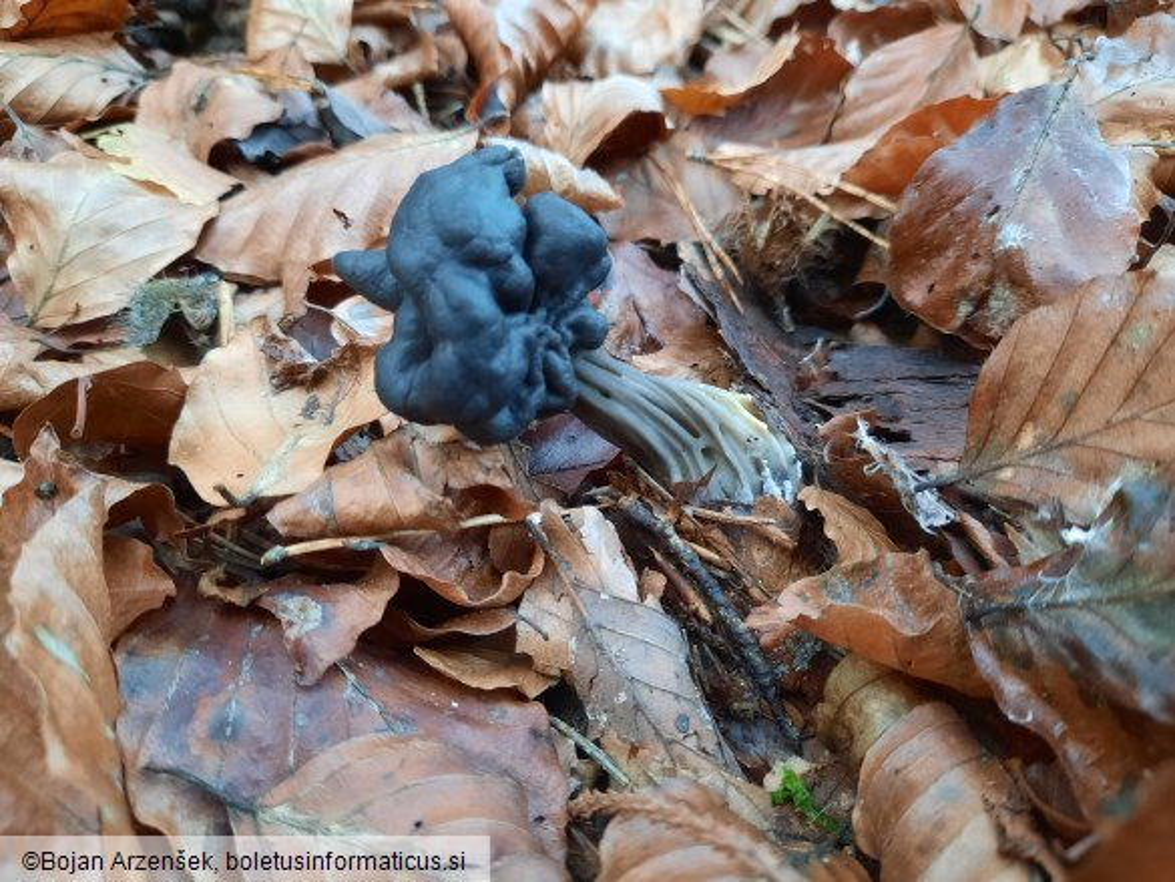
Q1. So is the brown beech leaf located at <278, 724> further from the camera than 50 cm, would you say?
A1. No

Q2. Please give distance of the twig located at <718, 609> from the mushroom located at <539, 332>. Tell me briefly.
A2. 5.5 cm

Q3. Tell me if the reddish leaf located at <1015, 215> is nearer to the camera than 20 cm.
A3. No

